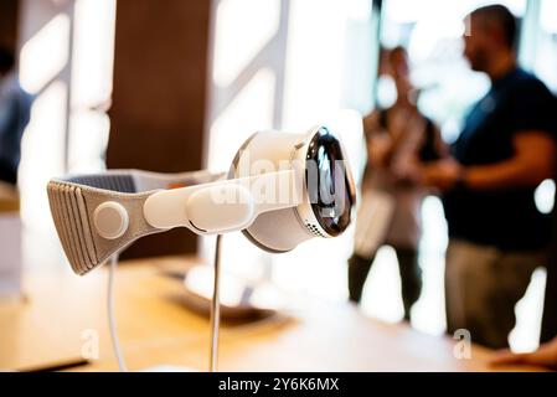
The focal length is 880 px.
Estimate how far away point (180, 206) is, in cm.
70.7
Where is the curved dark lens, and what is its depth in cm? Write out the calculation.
Location: (329, 182)
Endpoints: (320, 128), (336, 235)
Size in the image = √((336 − 320)² + (235 − 128)²) = 108 px
True size ≈ 9.1 cm
Depth = focal length × true size ÷ size in the image = 880 × 9.1 ÷ 108 = 74.1 cm
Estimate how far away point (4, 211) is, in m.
1.042
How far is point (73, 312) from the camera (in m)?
1.009
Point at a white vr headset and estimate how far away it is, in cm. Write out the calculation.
Location: (211, 204)
Endpoints: (55, 221), (352, 181)
Size in the image = √((352 − 55)² + (221 − 181)²) = 300 px
True size ≈ 24.8 cm
Depth = focal length × true size ÷ size in the image = 880 × 24.8 ÷ 300 = 72.7 cm
